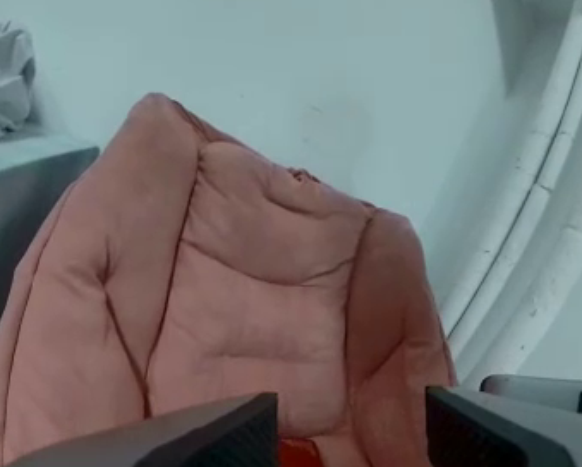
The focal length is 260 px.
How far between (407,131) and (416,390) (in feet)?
2.159

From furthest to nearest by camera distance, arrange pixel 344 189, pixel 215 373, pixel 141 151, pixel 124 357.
pixel 344 189
pixel 215 373
pixel 141 151
pixel 124 357

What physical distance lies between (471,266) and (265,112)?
588mm

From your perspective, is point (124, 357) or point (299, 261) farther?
point (299, 261)

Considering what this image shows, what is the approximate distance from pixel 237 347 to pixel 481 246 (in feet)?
1.867

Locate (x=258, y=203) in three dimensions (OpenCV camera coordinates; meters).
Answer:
(-0.055, -0.050, 0.440)

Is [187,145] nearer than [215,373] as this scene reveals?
No

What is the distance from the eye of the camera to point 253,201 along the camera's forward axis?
0.436m

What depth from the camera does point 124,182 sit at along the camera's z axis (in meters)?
0.299

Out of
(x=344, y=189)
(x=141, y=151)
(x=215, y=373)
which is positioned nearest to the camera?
(x=141, y=151)

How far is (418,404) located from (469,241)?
44.4 centimetres

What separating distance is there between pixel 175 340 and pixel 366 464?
358 millimetres

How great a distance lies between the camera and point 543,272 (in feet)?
1.190

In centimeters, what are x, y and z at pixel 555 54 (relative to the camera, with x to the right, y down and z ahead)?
(94.2, -73.9, 56.9)

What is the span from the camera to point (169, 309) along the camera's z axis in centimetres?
36.2

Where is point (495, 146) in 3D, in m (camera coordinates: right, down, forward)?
(0.703, -0.332, 0.725)

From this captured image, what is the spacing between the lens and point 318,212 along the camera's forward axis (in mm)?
488

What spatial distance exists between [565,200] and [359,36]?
2.002 ft

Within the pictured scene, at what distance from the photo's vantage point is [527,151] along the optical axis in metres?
0.458

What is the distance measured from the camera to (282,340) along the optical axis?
43.7cm

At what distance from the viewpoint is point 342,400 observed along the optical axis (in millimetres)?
413

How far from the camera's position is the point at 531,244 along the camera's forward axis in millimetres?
418

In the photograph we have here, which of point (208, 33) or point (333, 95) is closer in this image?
point (208, 33)
